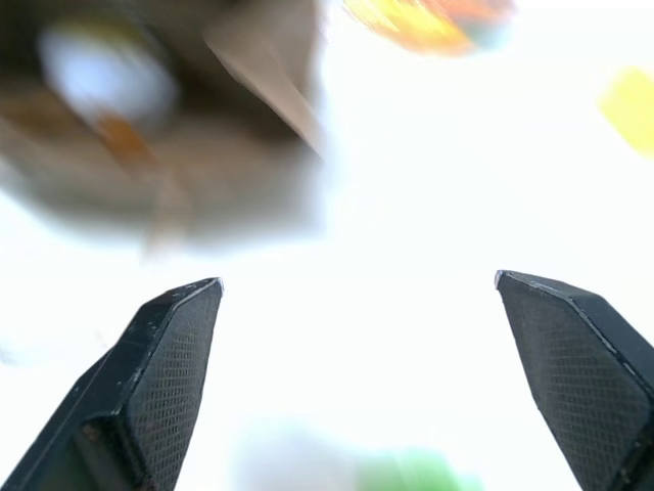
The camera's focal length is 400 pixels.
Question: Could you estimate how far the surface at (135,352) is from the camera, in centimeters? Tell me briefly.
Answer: The estimated depth of the surface at (135,352) from the camera is 6.4 centimeters.

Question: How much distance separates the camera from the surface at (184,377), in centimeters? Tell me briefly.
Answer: From where the picture was taken, the surface at (184,377) is about 7.6 centimeters away.

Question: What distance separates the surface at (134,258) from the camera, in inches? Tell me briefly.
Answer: Seen from the camera, the surface at (134,258) lies at a depth of 8.0 inches.

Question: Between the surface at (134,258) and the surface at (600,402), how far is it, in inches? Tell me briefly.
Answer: A string stretched from the surface at (600,402) to the surface at (134,258) would measure 7.8 inches.

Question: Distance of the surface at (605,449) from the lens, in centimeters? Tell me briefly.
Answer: The distance between the lens and the surface at (605,449) is 6.3 centimeters.

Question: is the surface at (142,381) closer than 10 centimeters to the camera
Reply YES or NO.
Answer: YES

